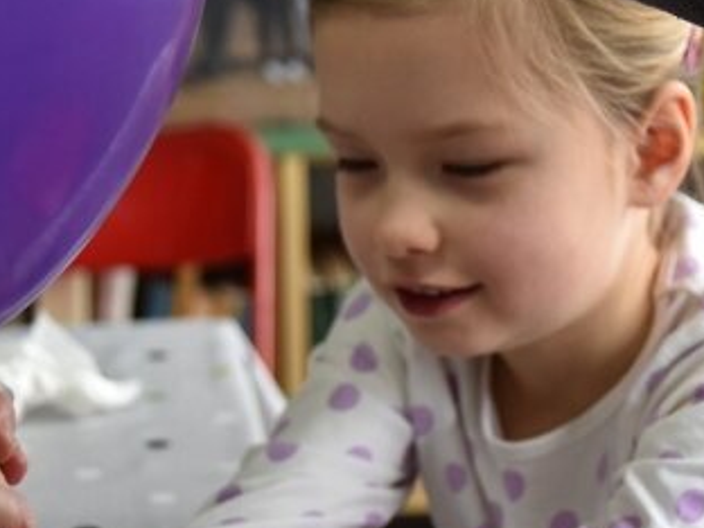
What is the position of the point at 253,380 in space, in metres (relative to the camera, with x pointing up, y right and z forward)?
(-0.09, -0.07, 1.32)

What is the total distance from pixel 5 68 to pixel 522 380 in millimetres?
578

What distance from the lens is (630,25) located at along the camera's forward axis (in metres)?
1.01

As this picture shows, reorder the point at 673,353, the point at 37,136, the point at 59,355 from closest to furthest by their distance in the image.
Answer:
the point at 37,136
the point at 673,353
the point at 59,355

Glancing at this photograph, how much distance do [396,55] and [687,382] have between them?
232 mm

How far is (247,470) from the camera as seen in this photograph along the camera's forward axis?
98 cm

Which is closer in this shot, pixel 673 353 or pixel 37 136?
pixel 37 136

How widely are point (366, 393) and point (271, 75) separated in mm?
1368

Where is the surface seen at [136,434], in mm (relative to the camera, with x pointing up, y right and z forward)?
(-114, -144, 1185)

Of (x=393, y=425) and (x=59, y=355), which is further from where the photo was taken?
(x=59, y=355)

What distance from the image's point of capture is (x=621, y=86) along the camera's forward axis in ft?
3.31

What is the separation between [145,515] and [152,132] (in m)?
0.42

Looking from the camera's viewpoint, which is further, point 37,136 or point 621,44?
point 621,44

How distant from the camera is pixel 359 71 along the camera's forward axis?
96 centimetres

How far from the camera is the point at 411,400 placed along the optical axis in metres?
1.04

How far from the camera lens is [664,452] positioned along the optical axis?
0.85 metres

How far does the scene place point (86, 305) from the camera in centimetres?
209

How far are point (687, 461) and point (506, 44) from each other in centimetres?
25

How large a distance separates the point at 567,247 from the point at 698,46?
187 mm

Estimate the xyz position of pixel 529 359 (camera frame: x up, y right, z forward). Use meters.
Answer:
(-0.06, 0.11, 1.07)

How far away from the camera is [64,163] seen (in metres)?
0.60

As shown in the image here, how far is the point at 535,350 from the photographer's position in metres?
1.06

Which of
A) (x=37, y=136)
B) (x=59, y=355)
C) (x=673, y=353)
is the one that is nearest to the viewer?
(x=37, y=136)
